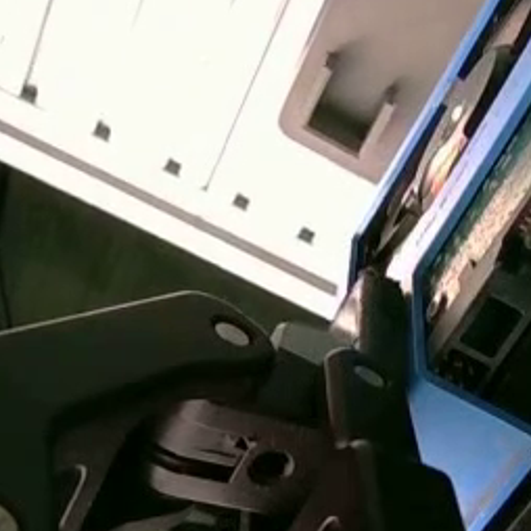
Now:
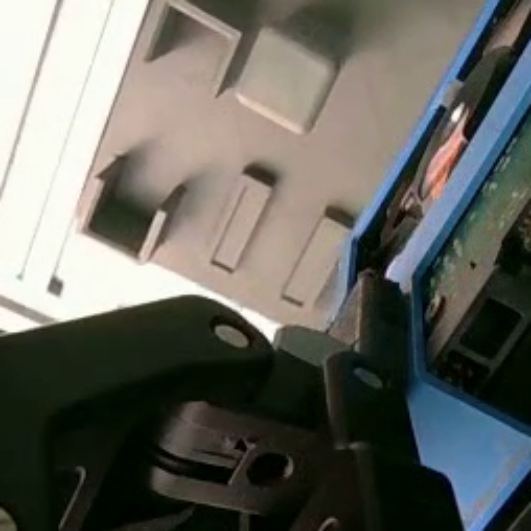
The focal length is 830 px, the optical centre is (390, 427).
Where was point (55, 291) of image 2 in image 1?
[241, 205]
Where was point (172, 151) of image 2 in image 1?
[389, 48]
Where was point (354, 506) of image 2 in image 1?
on the gripper
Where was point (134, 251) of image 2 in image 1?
[354, 151]
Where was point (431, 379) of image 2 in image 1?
moved
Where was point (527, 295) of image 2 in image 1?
moved
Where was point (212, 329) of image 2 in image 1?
on the gripper
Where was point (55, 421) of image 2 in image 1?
on the gripper
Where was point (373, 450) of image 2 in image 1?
on the gripper
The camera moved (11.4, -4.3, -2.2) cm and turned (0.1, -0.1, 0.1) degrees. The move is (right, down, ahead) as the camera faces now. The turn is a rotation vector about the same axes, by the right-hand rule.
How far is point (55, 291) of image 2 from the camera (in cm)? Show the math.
Match in image 1: (241, 205)
Lens distortion: small
Corrected for the turn = (241, 205) rotated by (-0.1, 0.1, -0.1) degrees = (242, 207)
Parallax in x = 242 - 55 = 187 px
Pixels from centre = 242 - 390 = -148 px
Depth = (focal length * move right - pixels from centre * move ahead) / parallax = (830 * 11.4 - (-148) * (-2.2)) / 187 = (9462 - 325.6) / 187 = 9136.4 / 187 = 48.9 cm
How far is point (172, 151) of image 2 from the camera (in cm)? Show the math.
Match in image 1: (389, 48)
Lens distortion: small
Corrected for the turn = (389, 48) rotated by (-0.1, 0.1, -0.1) degrees = (390, 50)
Parallax in x = 390 - 172 = 218 px
Pixels from centre = 390 - 390 = 0 px
Depth = (focal length * move right - pixels from centre * move ahead) / parallax = (830 * 11.4 - 0 * (-2.2)) / 218 = (9462 - 0) / 218 = 9462 / 218 = 43.4 cm
